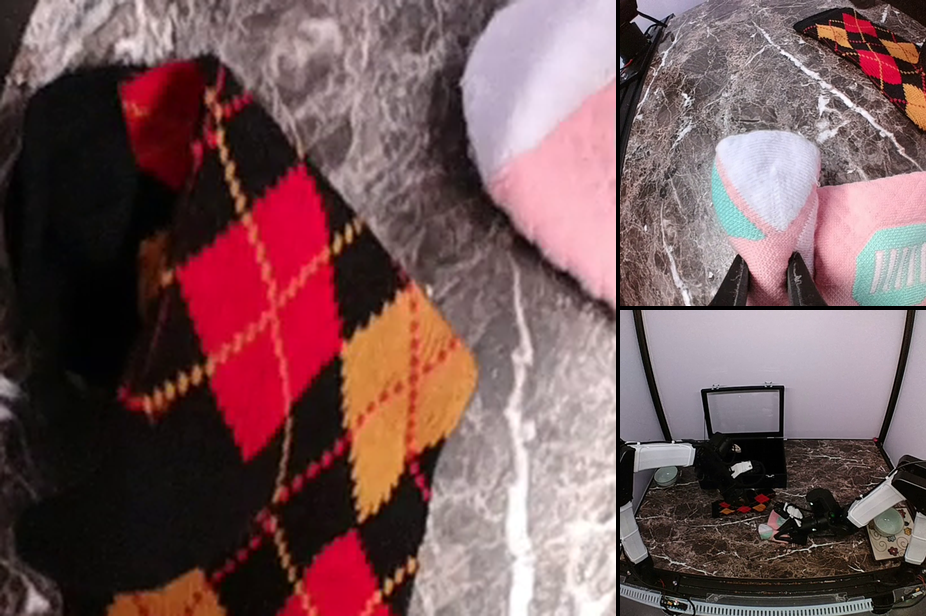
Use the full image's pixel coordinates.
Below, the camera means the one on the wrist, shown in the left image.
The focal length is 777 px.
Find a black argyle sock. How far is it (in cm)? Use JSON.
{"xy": [247, 506], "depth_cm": 13.7}
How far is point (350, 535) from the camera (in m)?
0.157
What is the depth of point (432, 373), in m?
0.154
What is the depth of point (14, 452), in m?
0.163
